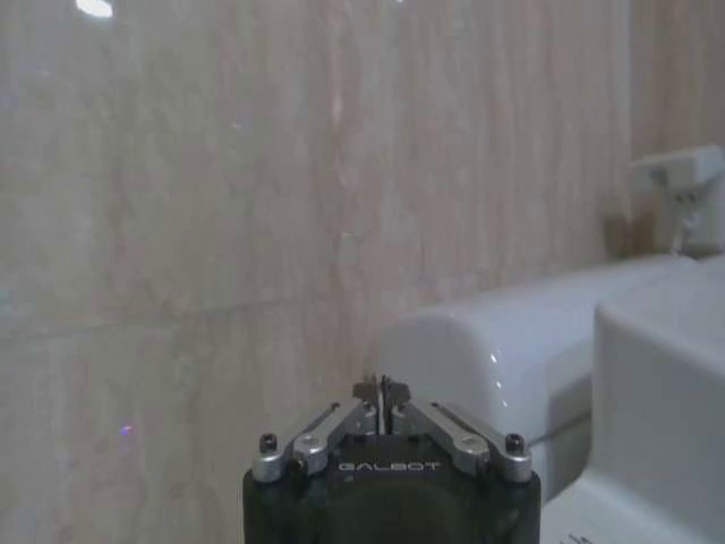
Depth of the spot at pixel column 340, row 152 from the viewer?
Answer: 36.8 cm.
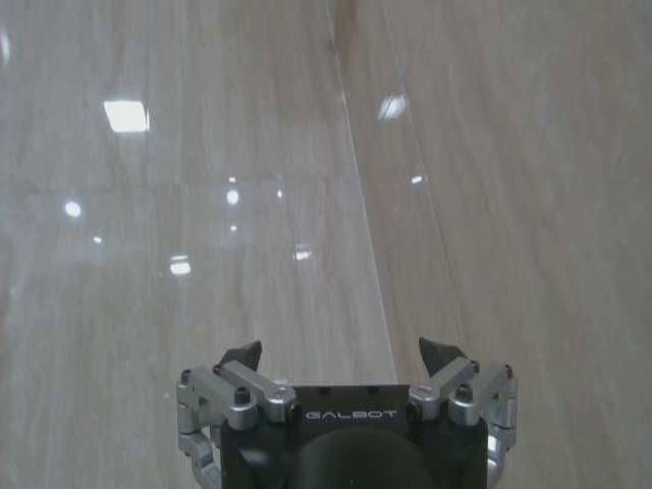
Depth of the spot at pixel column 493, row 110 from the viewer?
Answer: 35.2 cm.
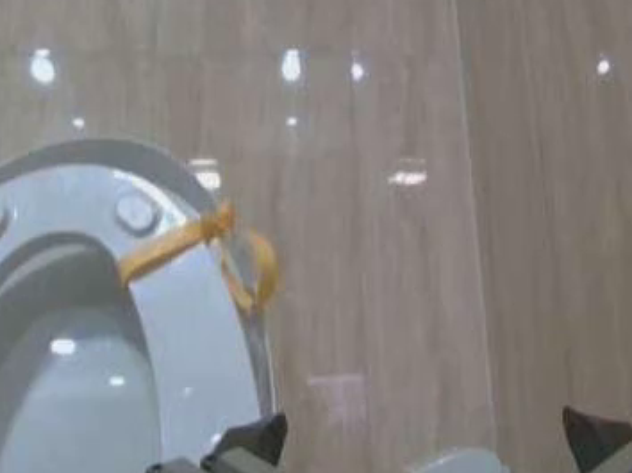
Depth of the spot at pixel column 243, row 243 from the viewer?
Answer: 52.6 cm.
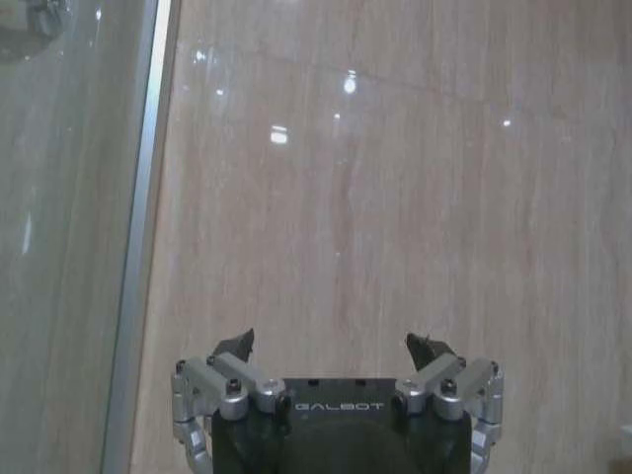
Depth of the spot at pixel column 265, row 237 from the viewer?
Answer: 56.2 cm.
